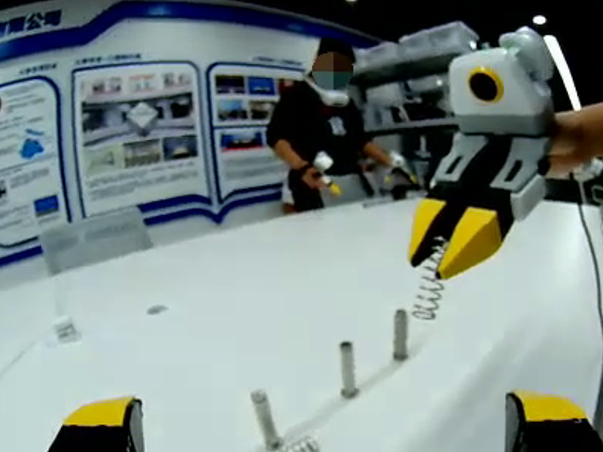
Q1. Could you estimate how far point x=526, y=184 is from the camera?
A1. Point x=526, y=184 sits about 16.5 centimeters away.

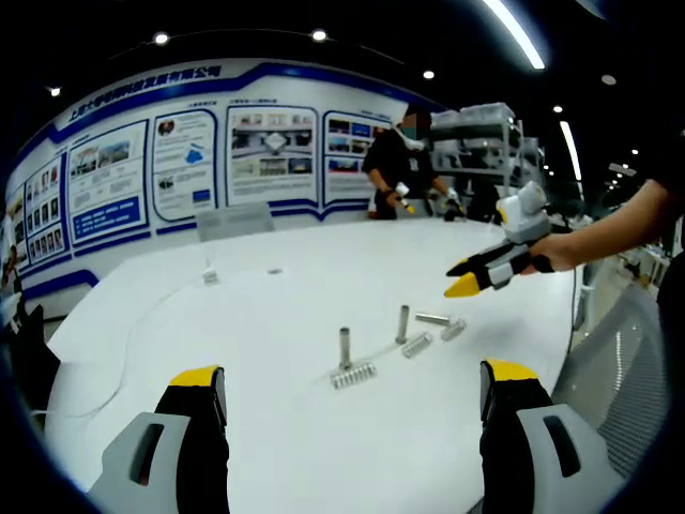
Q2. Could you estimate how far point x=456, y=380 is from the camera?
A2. Point x=456, y=380 sits about 22.4 centimeters away.

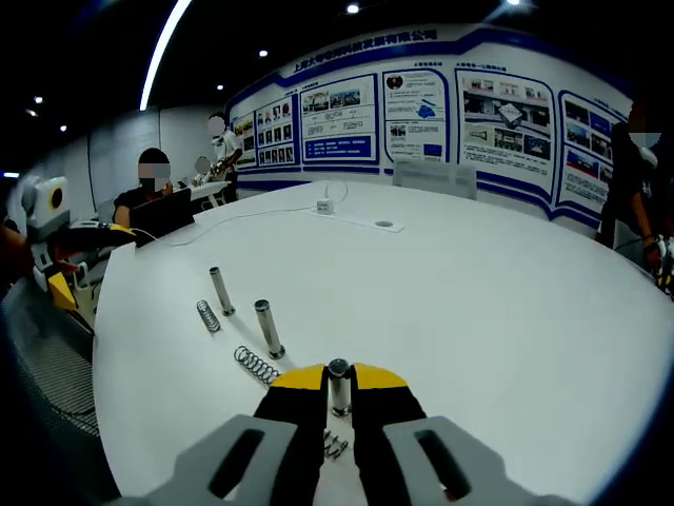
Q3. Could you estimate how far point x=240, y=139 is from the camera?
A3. Point x=240, y=139 sits about 352.3 centimeters away.

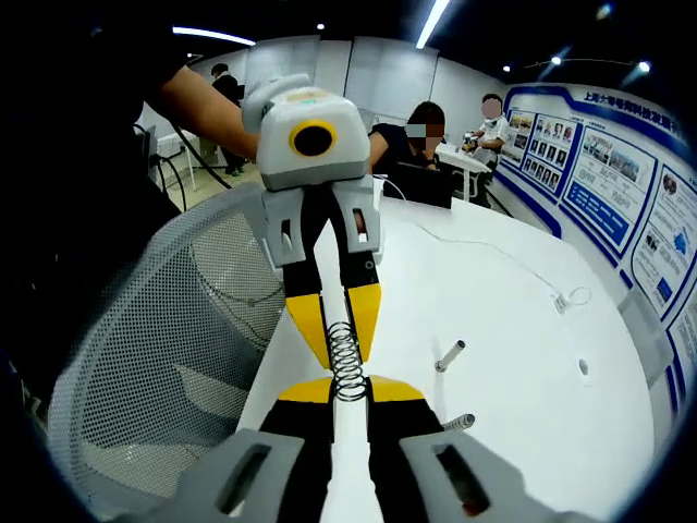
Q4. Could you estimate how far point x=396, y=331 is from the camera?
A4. Point x=396, y=331 sits about 30.4 centimeters away.

